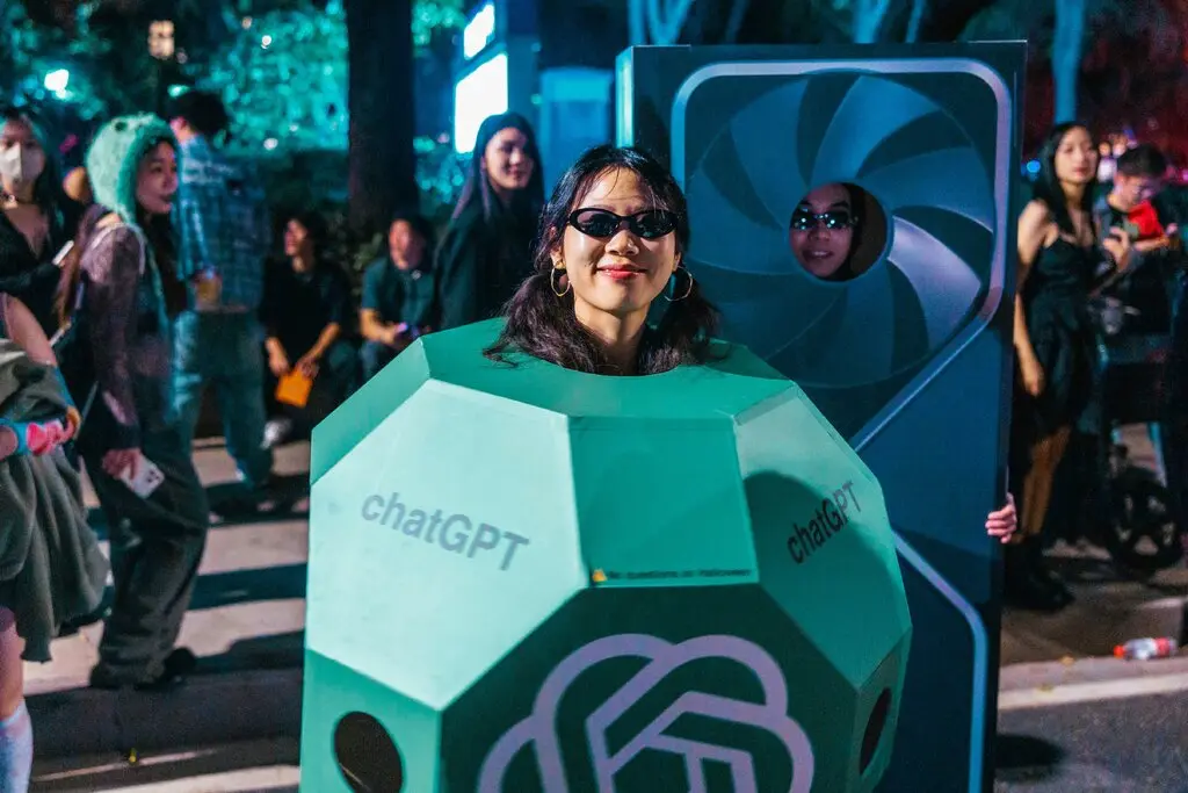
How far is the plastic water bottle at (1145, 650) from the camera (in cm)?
479.3
